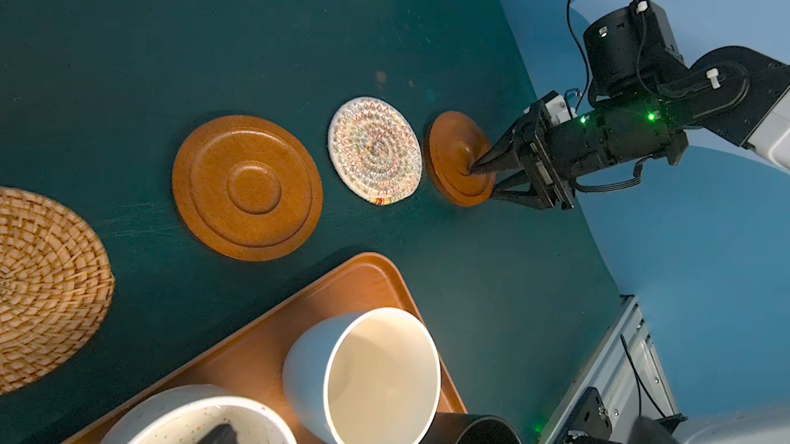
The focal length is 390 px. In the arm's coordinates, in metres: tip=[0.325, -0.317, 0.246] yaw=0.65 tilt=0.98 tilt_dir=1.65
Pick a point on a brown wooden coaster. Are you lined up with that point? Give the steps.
Brown wooden coaster: at (247, 184)
Going straight down, the gripper lands at: (216, 380)
Offset right in the image ≈ 0.001 m
Offset up in the image ≈ 0.130 m
Image right, in the arm's axes = (cos(yaw), sin(yaw)) = (cos(0.65), sin(0.65)) = (0.796, 0.605)
Image up, in the arm's axes = (-sin(yaw), cos(yaw)) = (-0.605, 0.796)
Move = offset right × image right + offset up × image up = 0.001 × (0.796, 0.605) + 0.130 × (-0.605, 0.796) = (-0.078, 0.104) m
New position = tip + move = (0.325, -0.317) + (-0.078, 0.104) = (0.247, -0.213) m
Length of the move = √((-0.078)² + 0.104²) = 0.130 m
Lined up (within 0.02 m)? 0.130 ≥ 0.02, so no
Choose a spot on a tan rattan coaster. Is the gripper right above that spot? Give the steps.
Tan rattan coaster: at (1, 283)
Going straight down, the gripper lands at: (216, 380)
Offset right in the image ≈ -0.113 m
Offset up in the image ≈ 0.052 m
Image right, in the arm's axes = (cos(yaw), sin(yaw)) = (cos(0.65), sin(0.65)) = (0.796, 0.605)
Image up, in the arm's axes = (-sin(yaw), cos(yaw)) = (-0.605, 0.796)
Move = offset right × image right + offset up × image up = -0.113 × (0.796, 0.605) + 0.052 × (-0.605, 0.796) = (-0.121, -0.027) m
New position = tip + move = (0.325, -0.317) + (-0.121, -0.027) = (0.204, -0.344) m
Length of the move = √((-0.121)² + (-0.027)²) = 0.124 m
Lined up (within 0.02 m)? 0.124 ≥ 0.02, so no
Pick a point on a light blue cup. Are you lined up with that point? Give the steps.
Light blue cup: at (362, 367)
Going straight down, the gripper lands at: (216, 380)
Offset right in the image ≈ 0.093 m
Offset up in the image ≈ 0.005 m
Image right, in the arm's axes = (cos(yaw), sin(yaw)) = (cos(0.65), sin(0.65)) = (0.796, 0.605)
Image up, in the arm's axes = (-sin(yaw), cos(yaw)) = (-0.605, 0.796)
Move = offset right × image right + offset up × image up = 0.093 × (0.796, 0.605) + 0.005 × (-0.605, 0.796) = (0.071, 0.060) m
New position = tip + move = (0.325, -0.317) + (0.071, 0.060) = (0.396, -0.257) m
Length of the move = √(0.071² + 0.060²) = 0.093 m
Lined up (within 0.02 m)? 0.093 ≥ 0.02, so no
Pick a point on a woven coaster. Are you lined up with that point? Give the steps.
Woven coaster: at (373, 141)
Going straight down, the gripper lands at: (216, 380)
Offset right in the image ≈ 0.109 m
Offset up in the image ≈ 0.197 m
Image right, in the arm's axes = (cos(yaw), sin(yaw)) = (cos(0.65), sin(0.65)) = (0.796, 0.605)
Image up, in the arm's axes = (-sin(yaw), cos(yaw)) = (-0.605, 0.796)
Move = offset right × image right + offset up × image up = 0.109 × (0.796, 0.605) + 0.197 × (-0.605, 0.796) = (-0.032, 0.223) m
New position = tip + move = (0.325, -0.317) + (-0.032, 0.223) = (0.293, -0.094) m
Length of the move = √((-0.032)² + 0.223²) = 0.225 m
Lined up (within 0.02 m)? 0.225 ≥ 0.02, so no
